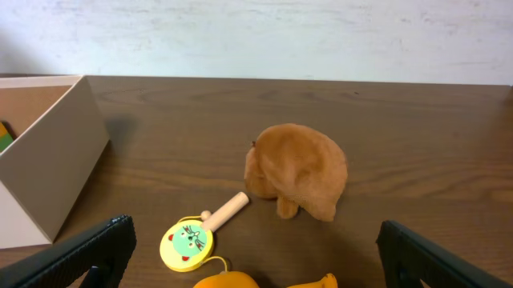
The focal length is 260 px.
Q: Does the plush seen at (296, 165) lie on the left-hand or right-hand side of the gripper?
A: right
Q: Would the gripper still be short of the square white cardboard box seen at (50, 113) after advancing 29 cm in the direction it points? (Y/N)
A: N
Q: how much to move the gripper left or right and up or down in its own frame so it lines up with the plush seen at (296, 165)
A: right: 3.9 cm; down: 5.0 cm
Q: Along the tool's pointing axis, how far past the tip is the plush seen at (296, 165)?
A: approx. 14.3 cm
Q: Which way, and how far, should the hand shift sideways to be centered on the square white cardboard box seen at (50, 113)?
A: left: 20.6 cm
